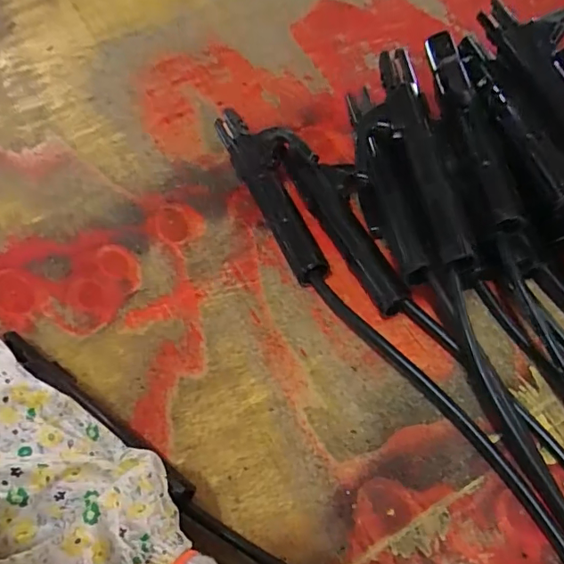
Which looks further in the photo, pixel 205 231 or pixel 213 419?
pixel 205 231

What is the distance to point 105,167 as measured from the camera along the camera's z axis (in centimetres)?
52.1

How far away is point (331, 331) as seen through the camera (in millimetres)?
407

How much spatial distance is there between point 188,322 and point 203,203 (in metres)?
0.122

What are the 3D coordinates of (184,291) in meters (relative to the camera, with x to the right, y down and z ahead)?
(-0.079, 0.012, 0.442)

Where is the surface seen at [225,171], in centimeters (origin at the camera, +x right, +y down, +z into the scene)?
(-4.8, -9.9, 50.7)

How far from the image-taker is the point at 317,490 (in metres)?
0.341

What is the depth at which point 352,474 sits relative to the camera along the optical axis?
0.345 meters

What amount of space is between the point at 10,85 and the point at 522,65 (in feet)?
1.601

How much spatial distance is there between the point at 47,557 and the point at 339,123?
43.0 cm

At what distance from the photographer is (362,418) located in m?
0.366

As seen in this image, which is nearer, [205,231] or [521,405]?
[521,405]

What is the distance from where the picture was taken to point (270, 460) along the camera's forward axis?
1.171 feet

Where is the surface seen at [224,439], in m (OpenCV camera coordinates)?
(-0.042, 0.119, 0.369)

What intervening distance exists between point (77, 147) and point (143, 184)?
83 millimetres

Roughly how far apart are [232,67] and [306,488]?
0.447m

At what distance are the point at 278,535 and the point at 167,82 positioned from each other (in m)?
0.460

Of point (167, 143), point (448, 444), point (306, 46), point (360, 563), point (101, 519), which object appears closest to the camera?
point (101, 519)

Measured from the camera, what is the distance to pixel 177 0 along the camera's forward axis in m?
0.633

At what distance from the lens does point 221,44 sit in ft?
1.980

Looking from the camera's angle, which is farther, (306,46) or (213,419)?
(306,46)

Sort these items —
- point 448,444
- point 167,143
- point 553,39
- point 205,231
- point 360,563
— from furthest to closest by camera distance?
point 167,143
point 205,231
point 553,39
point 448,444
point 360,563

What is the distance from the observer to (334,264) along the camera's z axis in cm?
44.1
